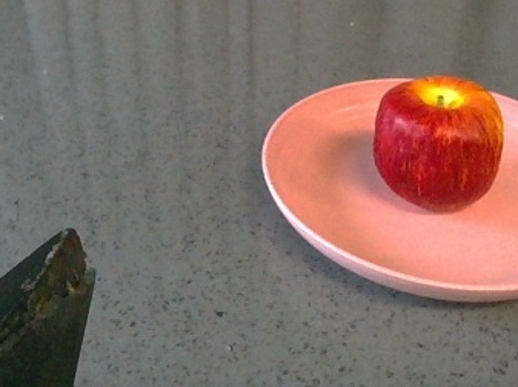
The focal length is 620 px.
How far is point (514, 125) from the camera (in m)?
0.397
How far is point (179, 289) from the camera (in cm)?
29.3
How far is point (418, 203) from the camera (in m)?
0.327
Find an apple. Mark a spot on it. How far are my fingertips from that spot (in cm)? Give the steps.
Where the fingertips would meet: pixel (330, 237), depth ~ 10.2 cm
Apple: pixel (438, 134), depth ~ 30.2 cm
Forward = object depth - fingertip depth = 30.2 - 10.2 = 20.0 cm
Right of the fingertips ~ 7.1 cm
Down from the fingertips ~ -0.9 cm
Straight-line distance = sqrt(forward**2 + right**2 + down**2) = sqrt(20.0**2 + 7.1**2 + (-0.9)**2) = 21.2 cm
